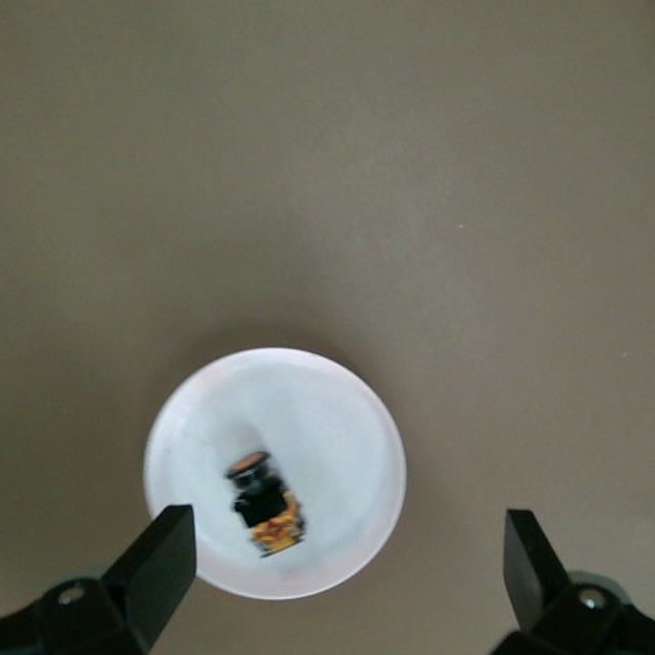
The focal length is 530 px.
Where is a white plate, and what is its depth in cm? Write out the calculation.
Pixel: (294, 403)
Opposite edges: (199, 371), (355, 572)
Size in the image = √((355 - 199)² + (572 - 371)²) = 254 px
True size ≈ 18.5 cm
Distance = focal length × true size / size in the image = 530 × 18.5 / 254 = 38.6 cm
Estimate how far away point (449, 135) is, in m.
0.387
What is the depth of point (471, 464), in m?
0.403
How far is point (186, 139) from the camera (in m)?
0.378
